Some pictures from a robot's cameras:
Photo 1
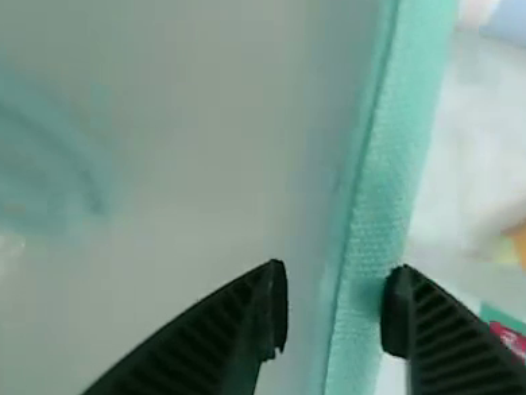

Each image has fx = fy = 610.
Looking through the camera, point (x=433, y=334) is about 10.7 centimetres away.
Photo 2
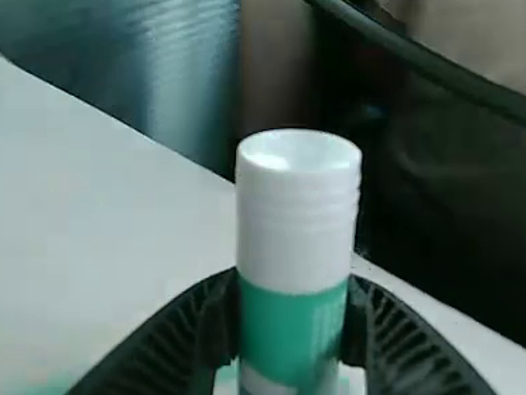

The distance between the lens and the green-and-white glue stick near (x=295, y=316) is 12.2 centimetres.
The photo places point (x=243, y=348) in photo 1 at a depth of 11.0 centimetres.
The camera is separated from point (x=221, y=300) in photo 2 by 12.3 centimetres.
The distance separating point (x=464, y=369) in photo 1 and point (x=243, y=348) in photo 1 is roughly 3.9 centimetres.
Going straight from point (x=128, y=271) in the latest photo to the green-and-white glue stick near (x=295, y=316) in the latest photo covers 42.7 centimetres.
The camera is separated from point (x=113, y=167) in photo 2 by 62.9 centimetres.
